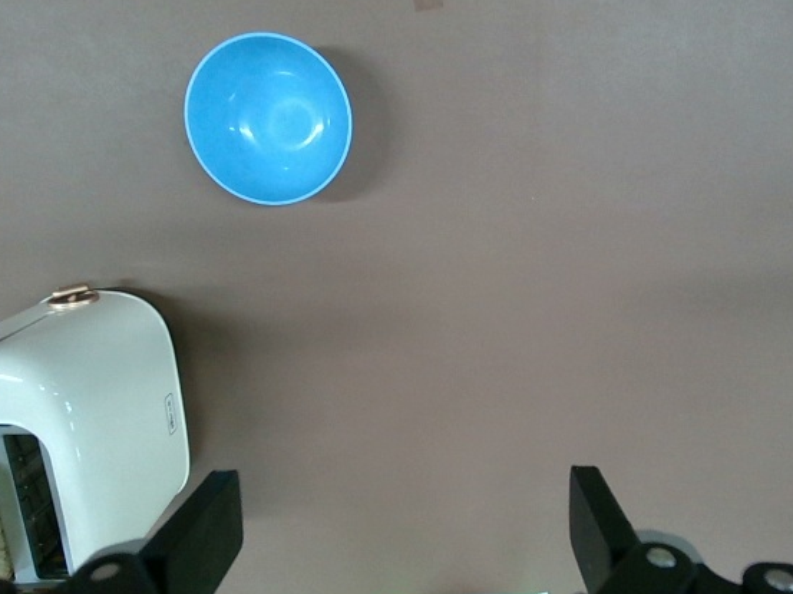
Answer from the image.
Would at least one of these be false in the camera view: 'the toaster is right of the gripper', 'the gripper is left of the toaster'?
Yes
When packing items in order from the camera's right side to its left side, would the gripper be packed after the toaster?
No
